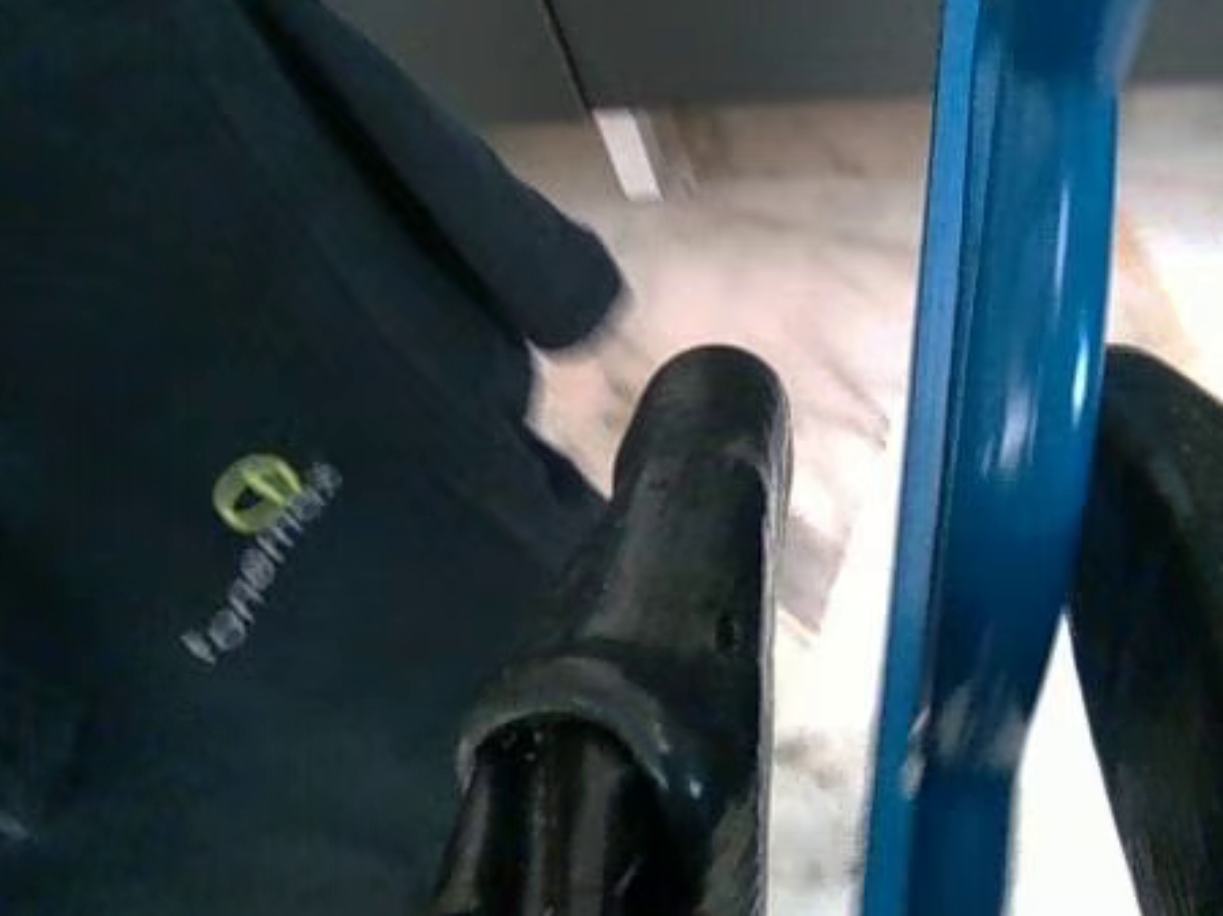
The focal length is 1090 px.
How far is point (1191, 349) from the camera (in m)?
0.898
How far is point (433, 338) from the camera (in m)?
0.355
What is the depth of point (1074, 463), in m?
0.070
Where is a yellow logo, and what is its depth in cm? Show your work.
Pixel: (259, 487)
Opposite edges: (231, 467), (280, 517)
Span in the image = sqrt((280 - 231)^2 + (517 - 467)^2) = 70 px
Real span ≈ 2.2 cm
Distance from the camera = focal length * real span / span in the image = 1090 * 2.2 / 70 = 34.3 cm
